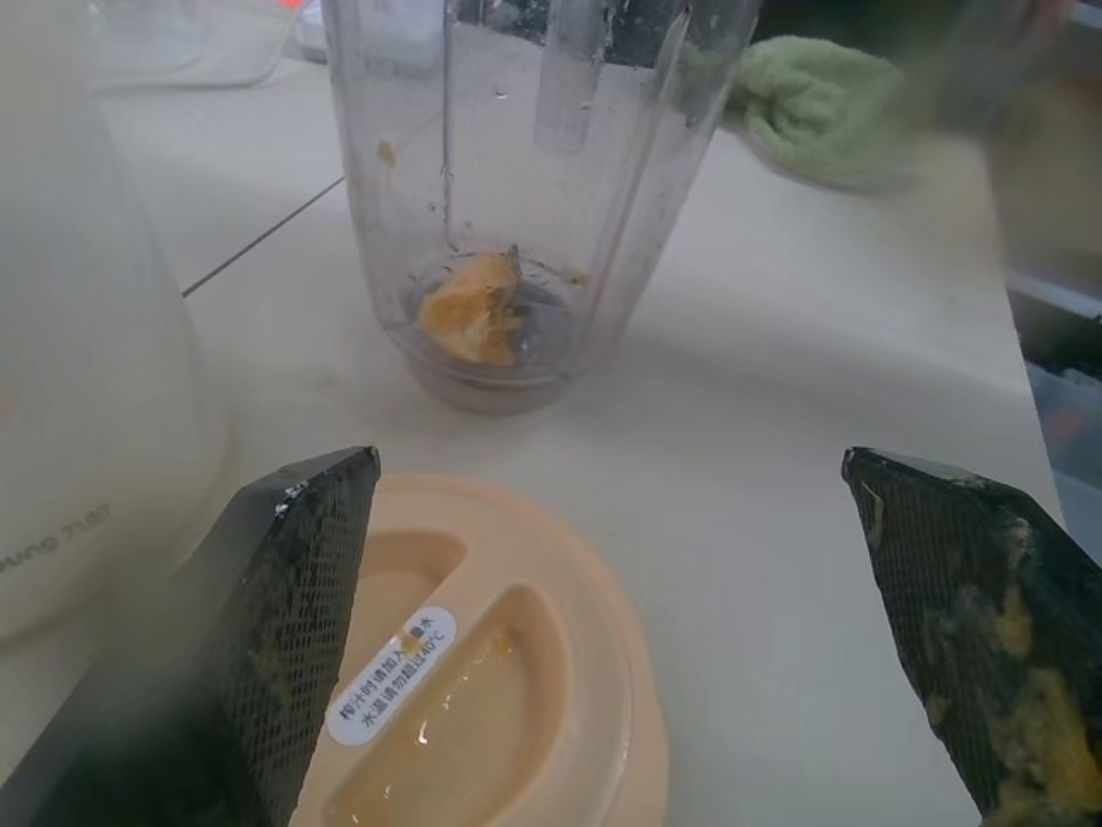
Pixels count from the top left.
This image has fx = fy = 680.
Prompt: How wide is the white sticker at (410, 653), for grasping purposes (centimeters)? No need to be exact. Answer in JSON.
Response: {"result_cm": 1}

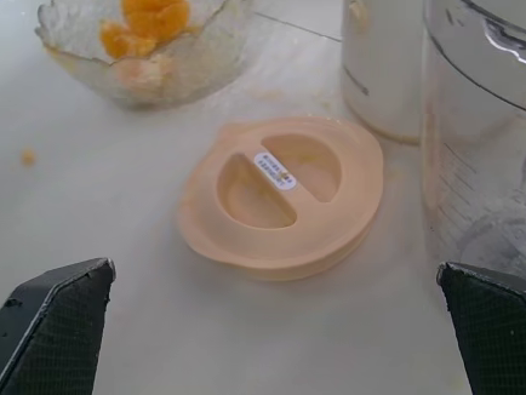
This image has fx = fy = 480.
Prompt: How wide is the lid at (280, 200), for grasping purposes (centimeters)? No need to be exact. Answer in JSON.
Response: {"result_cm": 12}

